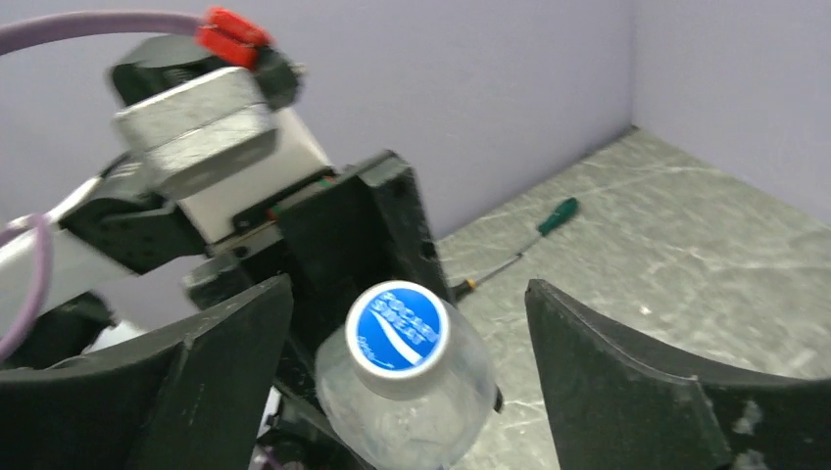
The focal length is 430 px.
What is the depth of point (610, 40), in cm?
73.5
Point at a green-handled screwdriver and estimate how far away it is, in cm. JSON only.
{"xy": [563, 212], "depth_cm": 72.2}
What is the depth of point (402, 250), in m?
0.189
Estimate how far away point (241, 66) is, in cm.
14.1
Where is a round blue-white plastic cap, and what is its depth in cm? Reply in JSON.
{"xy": [396, 318], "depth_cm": 12.1}
